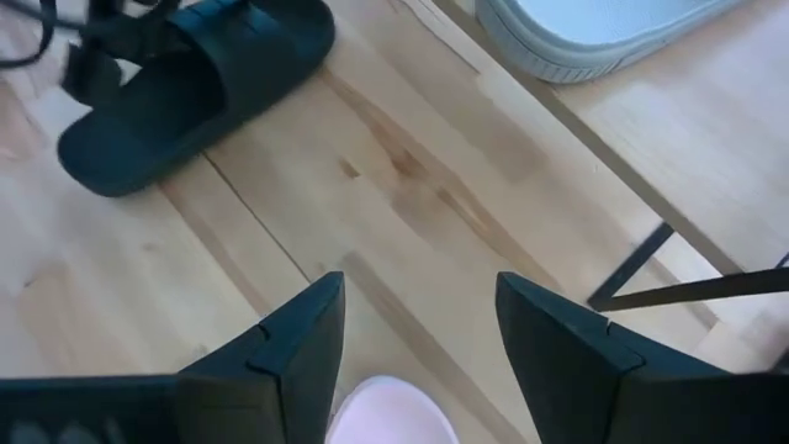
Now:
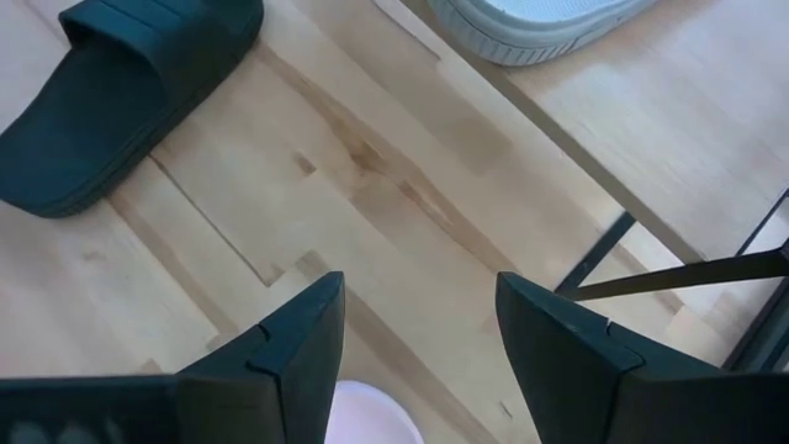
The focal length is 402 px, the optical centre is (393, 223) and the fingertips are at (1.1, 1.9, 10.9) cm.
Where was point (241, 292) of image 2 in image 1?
[287, 289]
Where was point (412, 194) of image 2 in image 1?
[449, 200]
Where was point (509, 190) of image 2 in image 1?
[544, 200]
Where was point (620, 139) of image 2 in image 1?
[661, 154]
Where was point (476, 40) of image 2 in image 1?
[528, 60]
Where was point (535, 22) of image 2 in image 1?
[583, 45]
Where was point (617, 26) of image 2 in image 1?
[660, 48]
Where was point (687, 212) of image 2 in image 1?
[727, 225]
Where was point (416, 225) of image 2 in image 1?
[452, 229]
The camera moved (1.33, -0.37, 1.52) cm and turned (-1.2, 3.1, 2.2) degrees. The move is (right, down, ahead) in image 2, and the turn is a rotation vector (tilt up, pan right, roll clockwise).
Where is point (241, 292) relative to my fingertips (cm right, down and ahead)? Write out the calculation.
Same point in image 1: (287, 289)
Lens distortion: small
Without the rotation = (287, 289) rotated by (1.2, -3.1, -2.2) degrees = (266, 286)
Parallax in x = 266 - 241 = 25 px
Pixels from centre = 266 - 393 = -127 px
Depth = (focal length * move right - pixels from centre * move ahead) / parallax = (402 * 1.33 - (-127) * 1.52) / 25 = (534.66 - (-193.04)) / 25 = 727.7 / 25 = 29.1 cm
Right of the camera = (x - centre x) * depth / focal length = (241 - 393) * 29.1 / 402 = -11.0 cm
Down from the camera = (y - centre y) * depth / focal length = (292 - 223) * 29.1 / 402 = 5.0 cm
Offset = (right, down, depth) - fingertips = (-11.0, 5.0, 29.1) - (1.1, 1.9, 10.9) = (-12.1, 3.1, 18.2) cm
Between the fingers? no
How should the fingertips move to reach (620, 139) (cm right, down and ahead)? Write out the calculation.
Same point in image 1: (661, 154)
Lens distortion: small
Without the rotation = (661, 154) rotated by (1.2, -3.1, -2.2) degrees = (629, 138)
Parallax in x = 629 - 620 = 9 px, too small to triangulate
Depth ~ 17.8 cm
Right of the camera ~ 10.2 cm
Down from the camera ~ -3.7 cm
Offset = (right, down, depth) - fingertips = (10.2, -3.7, 17.8) - (1.1, 1.9, 10.9) = (9.1, -5.6, 6.9) cm
Between the fingers? no
